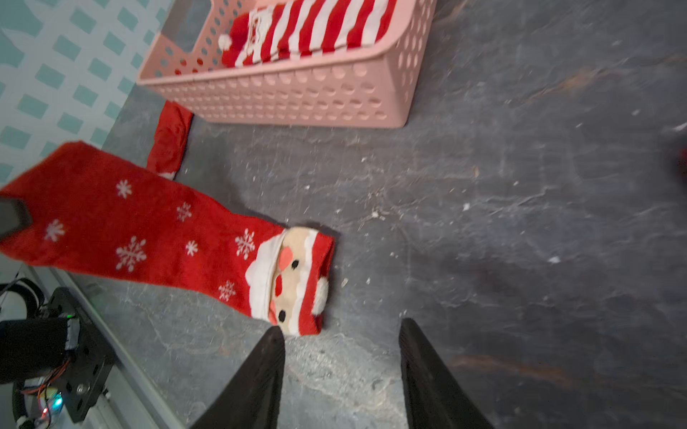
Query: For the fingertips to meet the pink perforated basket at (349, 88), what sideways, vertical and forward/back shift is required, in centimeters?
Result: 0.6 cm right, 8.3 cm up and 12.2 cm forward.
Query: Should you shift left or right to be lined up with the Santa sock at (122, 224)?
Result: Left.
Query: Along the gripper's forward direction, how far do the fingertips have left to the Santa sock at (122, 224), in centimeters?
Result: 9.0 cm forward.
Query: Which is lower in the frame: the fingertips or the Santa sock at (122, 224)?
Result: The fingertips.
